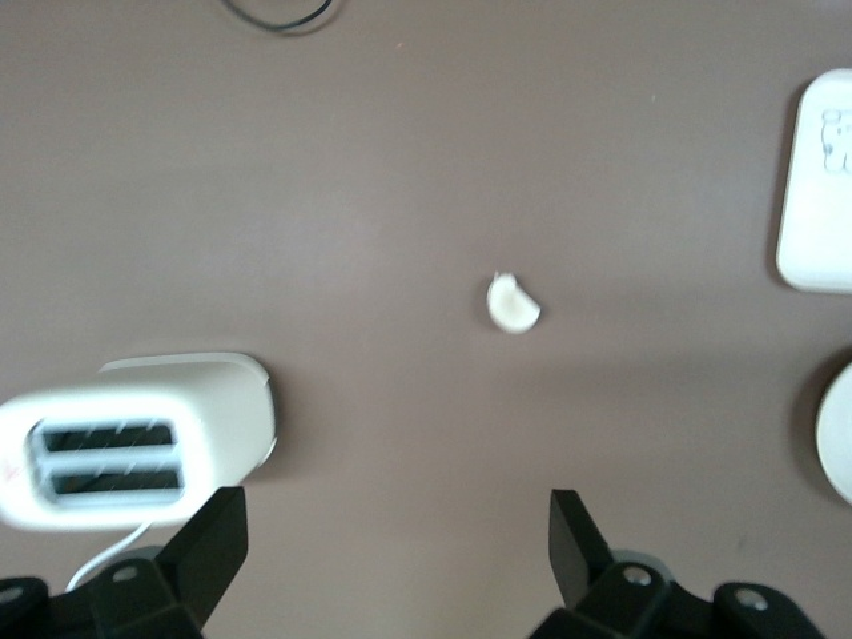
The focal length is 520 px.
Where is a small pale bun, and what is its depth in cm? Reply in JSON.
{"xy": [513, 304], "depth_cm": 57.3}
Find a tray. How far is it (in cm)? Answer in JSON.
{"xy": [819, 187], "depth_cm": 54.1}
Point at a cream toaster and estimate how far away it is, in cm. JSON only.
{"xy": [135, 441], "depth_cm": 47.4}
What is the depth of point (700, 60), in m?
0.539
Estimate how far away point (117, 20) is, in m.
0.570
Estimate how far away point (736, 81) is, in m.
0.539
